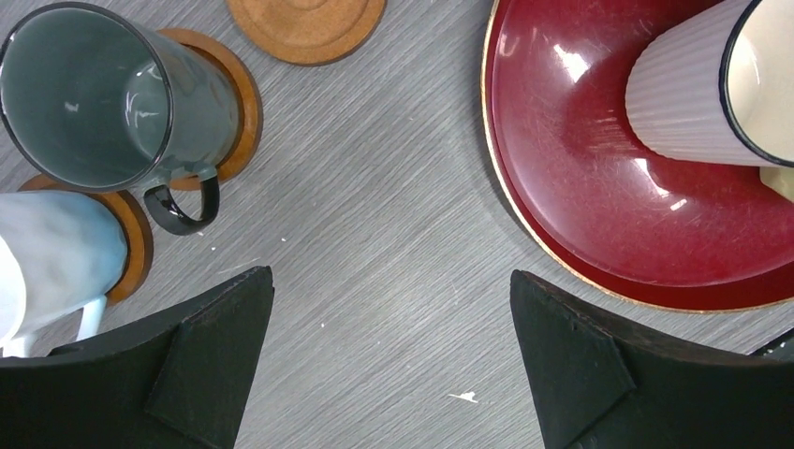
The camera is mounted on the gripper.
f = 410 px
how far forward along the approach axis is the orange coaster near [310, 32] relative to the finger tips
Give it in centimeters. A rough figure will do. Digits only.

19

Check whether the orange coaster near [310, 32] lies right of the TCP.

no

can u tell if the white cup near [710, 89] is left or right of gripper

right

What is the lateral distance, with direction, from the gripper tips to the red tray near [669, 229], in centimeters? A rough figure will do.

right: 19

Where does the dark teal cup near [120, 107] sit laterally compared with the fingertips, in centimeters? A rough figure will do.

left: 18

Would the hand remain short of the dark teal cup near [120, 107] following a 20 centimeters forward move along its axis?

no

